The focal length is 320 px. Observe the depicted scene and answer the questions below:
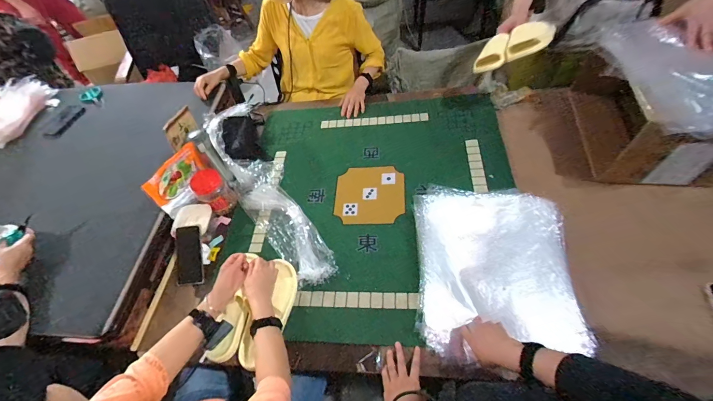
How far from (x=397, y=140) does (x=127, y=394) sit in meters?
0.93

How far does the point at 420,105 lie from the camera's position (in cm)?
108.8

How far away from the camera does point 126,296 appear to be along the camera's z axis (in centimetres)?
78.7

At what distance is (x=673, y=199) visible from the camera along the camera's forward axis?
842 mm

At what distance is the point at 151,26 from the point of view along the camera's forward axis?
149.3 centimetres

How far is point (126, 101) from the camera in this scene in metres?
1.20

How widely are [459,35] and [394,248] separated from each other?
1.66 metres

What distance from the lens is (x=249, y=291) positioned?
28.68 inches

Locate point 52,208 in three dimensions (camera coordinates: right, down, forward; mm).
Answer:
(-861, 24, 896)

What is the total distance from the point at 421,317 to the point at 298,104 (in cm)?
94.2

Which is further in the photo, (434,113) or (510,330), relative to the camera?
(434,113)

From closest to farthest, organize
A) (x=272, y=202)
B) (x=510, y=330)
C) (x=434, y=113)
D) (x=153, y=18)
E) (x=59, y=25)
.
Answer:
1. (x=510, y=330)
2. (x=272, y=202)
3. (x=434, y=113)
4. (x=153, y=18)
5. (x=59, y=25)

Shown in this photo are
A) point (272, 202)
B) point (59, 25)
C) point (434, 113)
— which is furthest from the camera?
point (59, 25)

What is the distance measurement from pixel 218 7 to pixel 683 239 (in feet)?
9.39

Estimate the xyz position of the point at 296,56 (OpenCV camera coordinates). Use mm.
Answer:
(-221, -535, 1174)

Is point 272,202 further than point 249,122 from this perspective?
No

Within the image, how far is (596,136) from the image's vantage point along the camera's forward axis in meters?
0.89

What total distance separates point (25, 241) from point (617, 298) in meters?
2.00

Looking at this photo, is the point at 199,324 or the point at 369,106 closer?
the point at 199,324

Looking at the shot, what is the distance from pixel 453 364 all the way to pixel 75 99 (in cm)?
153.8

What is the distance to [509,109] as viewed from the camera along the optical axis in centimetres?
99.9

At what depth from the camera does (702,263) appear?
38.61 inches

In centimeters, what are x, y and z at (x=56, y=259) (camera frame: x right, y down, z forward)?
(-79.1, 15.5, 83.5)
